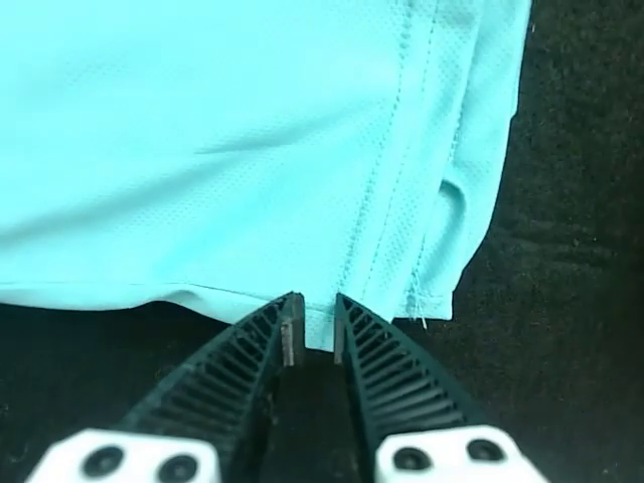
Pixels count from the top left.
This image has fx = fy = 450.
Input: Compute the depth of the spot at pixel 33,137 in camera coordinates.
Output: Approximately 14.2 cm
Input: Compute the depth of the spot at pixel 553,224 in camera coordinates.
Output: Approximately 15.6 cm
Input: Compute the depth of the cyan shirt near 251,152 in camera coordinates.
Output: Approximately 14.4 cm
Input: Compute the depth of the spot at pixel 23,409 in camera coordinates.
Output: Approximately 16.7 cm
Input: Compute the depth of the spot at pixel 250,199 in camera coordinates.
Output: Approximately 14.7 cm
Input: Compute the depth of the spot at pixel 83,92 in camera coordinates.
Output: Approximately 14.0 cm
